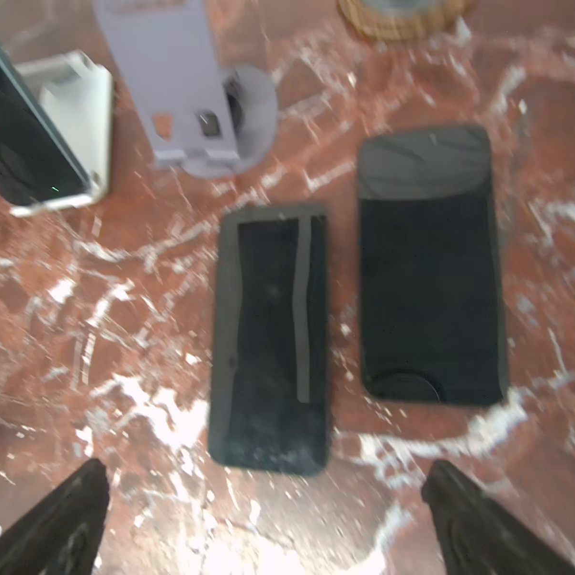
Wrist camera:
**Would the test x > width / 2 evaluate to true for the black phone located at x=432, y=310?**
Yes.

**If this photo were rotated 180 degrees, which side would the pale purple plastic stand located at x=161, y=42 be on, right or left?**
Right.

